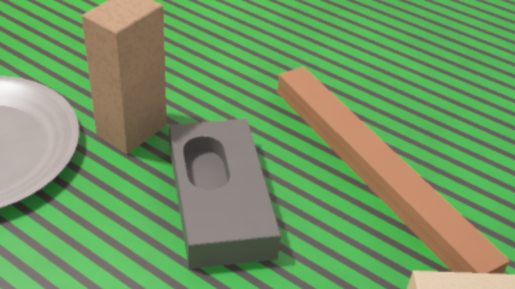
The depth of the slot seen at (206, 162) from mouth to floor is 1.3 centimeters.
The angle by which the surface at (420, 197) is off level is 0 deg.
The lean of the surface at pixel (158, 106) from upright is 0 deg.
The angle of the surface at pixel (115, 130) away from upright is 0 deg.
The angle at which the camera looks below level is 42 deg.
